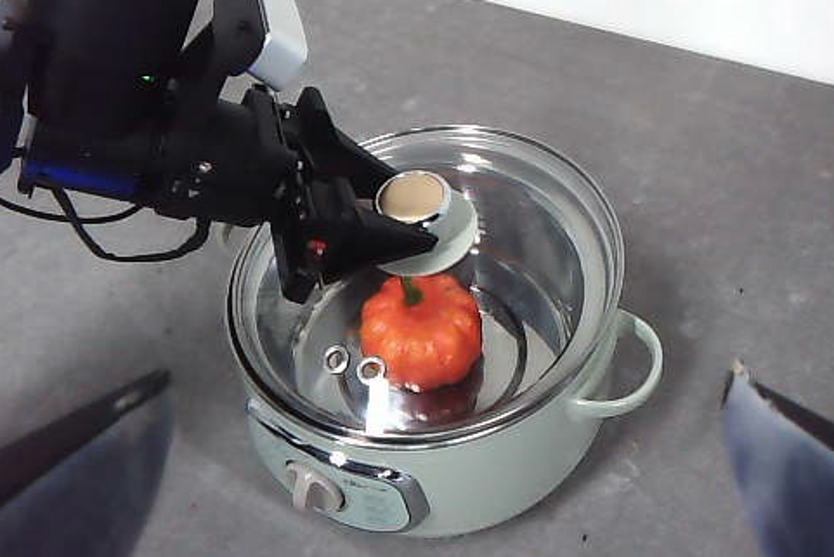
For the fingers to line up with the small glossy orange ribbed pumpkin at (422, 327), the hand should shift 18 mm to the left.
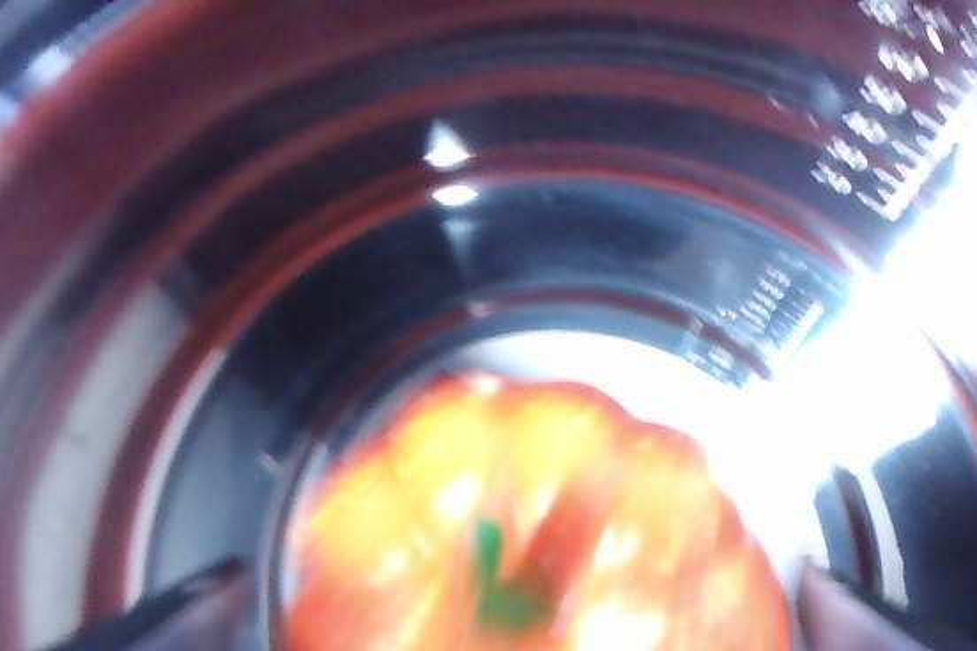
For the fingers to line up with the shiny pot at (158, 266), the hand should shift 78 mm to the left.
